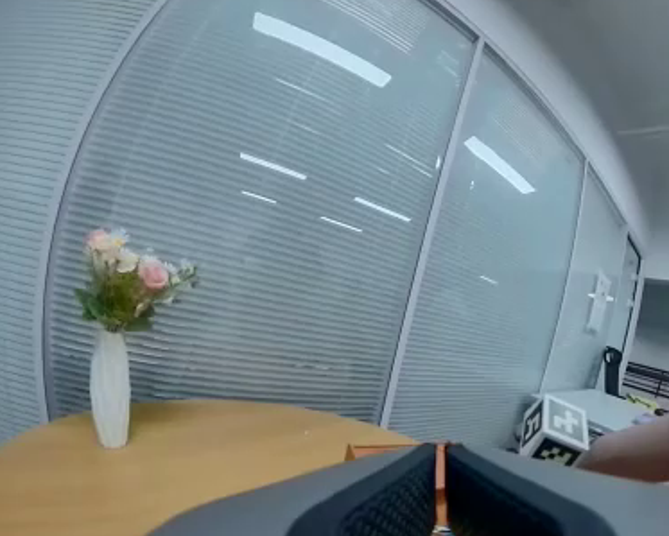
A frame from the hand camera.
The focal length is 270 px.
camera distance the spot at x=585, y=307 minus the spot at x=424, y=345 ... 0.388 meters
the spot at x=295, y=135 depth from viewpoint ... 0.800 meters
the spot at x=214, y=216 observed depth ... 0.747 meters
the spot at x=589, y=363 distance to camera ... 1.407 meters
depth at the spot at x=443, y=389 ... 0.966 meters
